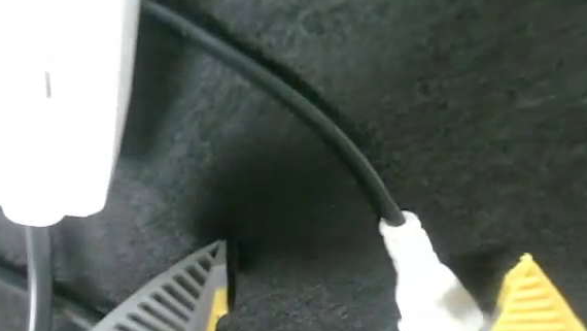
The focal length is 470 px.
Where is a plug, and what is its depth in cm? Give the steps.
Pixel: (441, 320)
Opposite edges: (399, 313), (453, 275)
Size in the image = sqrt((453 - 399)**2 + (313 - 275)**2) = 66 px
Physical size ~ 1.6 cm
Distance from the camera = focal length * physical size / size in the image = 470 * 1.6 / 66 = 11.4 cm
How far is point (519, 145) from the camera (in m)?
0.10
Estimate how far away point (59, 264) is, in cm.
11.7
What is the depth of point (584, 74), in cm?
9.1
